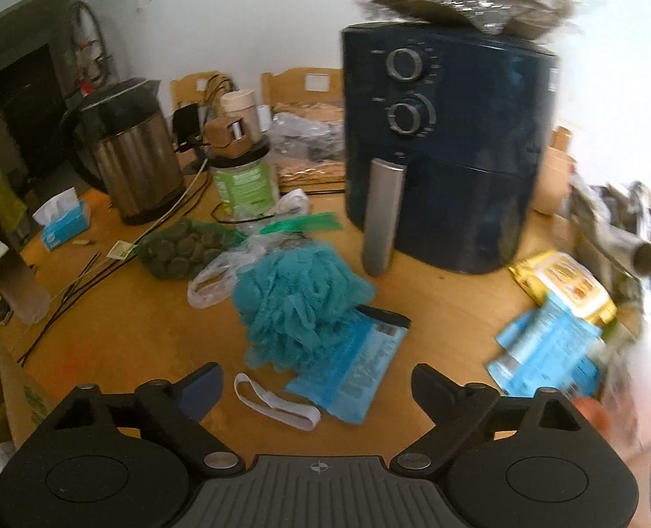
<question>Please compute the straight-line distance between the surface at (x=61, y=131) and the surface at (x=327, y=207). In centimeters, please.</question>
<answer>It comes to 52.8 centimetres.</answer>
<question>delta depth the surface at (x=109, y=82) vs the surface at (x=224, y=263) (centimeters)?</question>
<answer>Just about 100.0 centimetres.</answer>
<question>How far does the camera sit from the surface at (x=56, y=165) (centimeters)?</question>
<answer>It's about 312.8 centimetres away.</answer>
<question>What's the depth of the surface at (x=158, y=251) in this frame (centimeters)?</question>
<answer>Estimated at 41.5 centimetres.</answer>
